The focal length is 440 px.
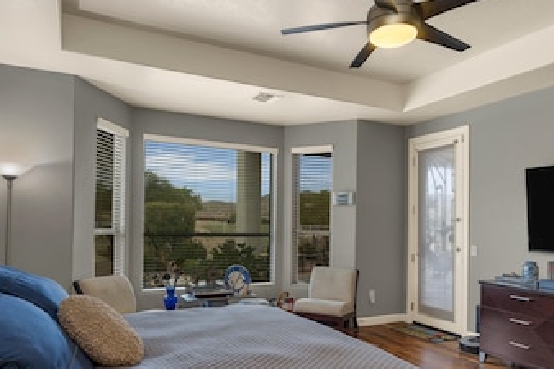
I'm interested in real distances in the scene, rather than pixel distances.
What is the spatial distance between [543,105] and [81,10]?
160 inches

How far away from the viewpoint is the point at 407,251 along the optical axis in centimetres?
557

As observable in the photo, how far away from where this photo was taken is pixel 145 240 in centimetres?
510

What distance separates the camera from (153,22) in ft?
12.2

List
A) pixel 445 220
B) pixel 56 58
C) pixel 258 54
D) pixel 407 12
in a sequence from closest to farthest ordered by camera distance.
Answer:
pixel 407 12 < pixel 56 58 < pixel 258 54 < pixel 445 220

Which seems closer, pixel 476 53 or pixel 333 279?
pixel 476 53

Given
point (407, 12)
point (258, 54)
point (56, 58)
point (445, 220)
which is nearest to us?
point (407, 12)

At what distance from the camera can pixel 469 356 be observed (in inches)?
161

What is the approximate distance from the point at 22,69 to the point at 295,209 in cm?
334

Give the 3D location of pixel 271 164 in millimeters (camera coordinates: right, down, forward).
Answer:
(-64, -237, 5962)

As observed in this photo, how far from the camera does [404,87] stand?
16.8ft

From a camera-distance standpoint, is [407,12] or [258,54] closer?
[407,12]

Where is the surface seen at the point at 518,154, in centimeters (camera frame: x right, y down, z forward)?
(241, -28, 432)

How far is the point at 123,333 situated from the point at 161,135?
12.2ft

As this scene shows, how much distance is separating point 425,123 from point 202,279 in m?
3.38

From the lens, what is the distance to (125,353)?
1744 millimetres

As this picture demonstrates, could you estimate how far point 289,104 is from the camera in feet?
16.1

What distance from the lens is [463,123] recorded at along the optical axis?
4.96m

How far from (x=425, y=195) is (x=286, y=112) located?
2.02m

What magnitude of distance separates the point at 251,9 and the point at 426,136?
115 inches

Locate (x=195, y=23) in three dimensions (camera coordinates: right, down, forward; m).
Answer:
(-0.64, -1.27, 3.72)

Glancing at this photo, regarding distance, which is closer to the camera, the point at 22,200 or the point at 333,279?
the point at 22,200

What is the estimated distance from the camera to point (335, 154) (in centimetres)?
563
